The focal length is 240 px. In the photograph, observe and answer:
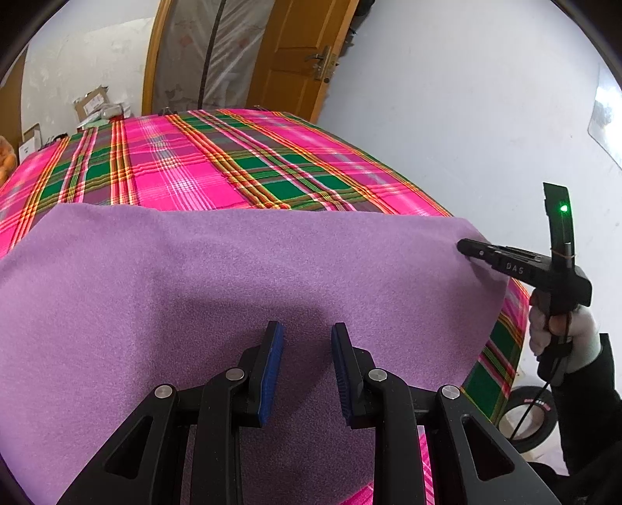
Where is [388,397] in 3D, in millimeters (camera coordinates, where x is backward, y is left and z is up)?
(-63, -24, -40)

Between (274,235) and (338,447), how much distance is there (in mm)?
140

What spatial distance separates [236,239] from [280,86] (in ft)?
4.618

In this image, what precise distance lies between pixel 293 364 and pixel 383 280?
9.3 centimetres

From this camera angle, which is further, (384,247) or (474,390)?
(384,247)

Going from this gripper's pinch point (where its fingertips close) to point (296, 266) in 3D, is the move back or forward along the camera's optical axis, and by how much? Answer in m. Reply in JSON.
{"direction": "forward", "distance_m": 0.027}

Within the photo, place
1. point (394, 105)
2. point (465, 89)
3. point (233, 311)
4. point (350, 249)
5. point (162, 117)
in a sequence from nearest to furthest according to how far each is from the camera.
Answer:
point (233, 311), point (350, 249), point (162, 117), point (465, 89), point (394, 105)

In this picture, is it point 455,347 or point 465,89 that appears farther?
point 465,89

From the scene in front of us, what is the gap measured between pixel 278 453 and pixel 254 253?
0.119 meters

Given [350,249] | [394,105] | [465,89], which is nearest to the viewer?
[350,249]

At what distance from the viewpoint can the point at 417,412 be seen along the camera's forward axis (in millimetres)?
61

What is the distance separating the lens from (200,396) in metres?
0.068

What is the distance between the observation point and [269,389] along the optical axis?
76mm

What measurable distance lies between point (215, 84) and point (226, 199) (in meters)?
1.859

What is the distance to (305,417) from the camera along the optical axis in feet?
0.319

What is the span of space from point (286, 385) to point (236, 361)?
2.7 cm

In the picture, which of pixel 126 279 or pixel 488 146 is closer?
pixel 126 279

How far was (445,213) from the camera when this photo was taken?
0.352 metres

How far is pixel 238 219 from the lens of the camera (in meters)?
0.172

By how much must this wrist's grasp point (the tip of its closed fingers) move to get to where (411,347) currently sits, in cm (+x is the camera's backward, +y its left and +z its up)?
(-0.7, -6.5, -1.7)

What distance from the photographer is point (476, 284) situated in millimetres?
207

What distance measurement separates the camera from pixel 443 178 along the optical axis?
83.2 centimetres

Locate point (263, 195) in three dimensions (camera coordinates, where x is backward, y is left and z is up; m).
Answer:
(-0.230, 0.046, 0.072)

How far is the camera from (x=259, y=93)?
1342 millimetres

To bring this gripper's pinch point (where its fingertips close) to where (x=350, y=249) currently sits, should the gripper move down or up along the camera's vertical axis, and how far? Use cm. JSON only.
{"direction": "up", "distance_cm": 4.8}

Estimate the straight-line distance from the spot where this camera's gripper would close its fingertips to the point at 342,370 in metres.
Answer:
0.049

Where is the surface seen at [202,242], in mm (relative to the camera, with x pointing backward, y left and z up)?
(-147, 71, 16)
